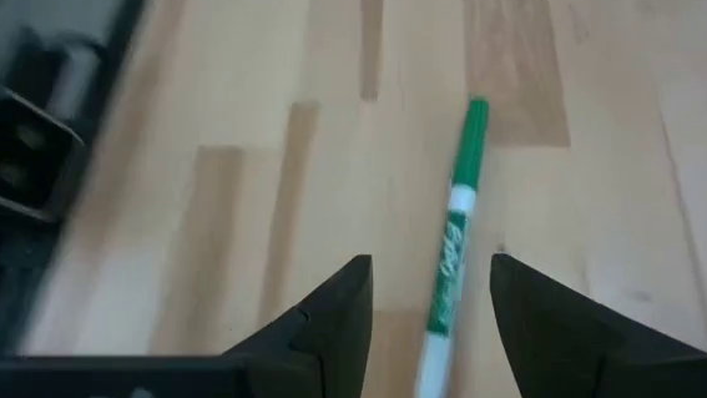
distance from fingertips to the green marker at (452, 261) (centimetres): 5
